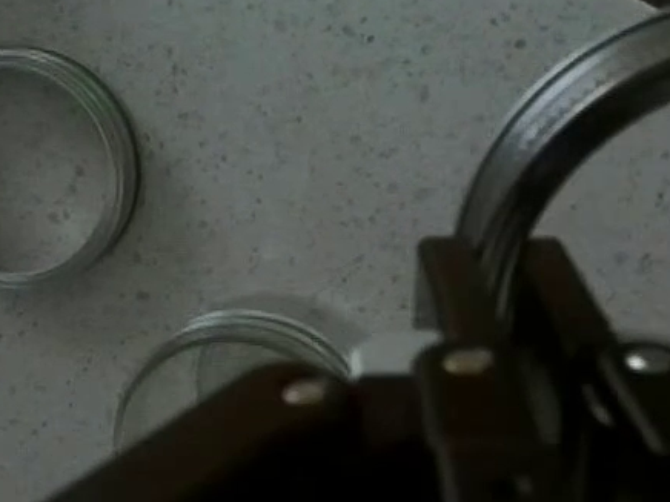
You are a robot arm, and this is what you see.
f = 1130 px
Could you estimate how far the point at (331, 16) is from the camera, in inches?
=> 14.8 inches
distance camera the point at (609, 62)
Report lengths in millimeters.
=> 168 millimeters
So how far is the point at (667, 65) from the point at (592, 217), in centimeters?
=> 21.8 centimeters
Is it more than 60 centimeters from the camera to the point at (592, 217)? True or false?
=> False
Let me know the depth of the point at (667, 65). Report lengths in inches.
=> 6.5 inches
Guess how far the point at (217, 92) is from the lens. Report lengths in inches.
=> 15.3 inches
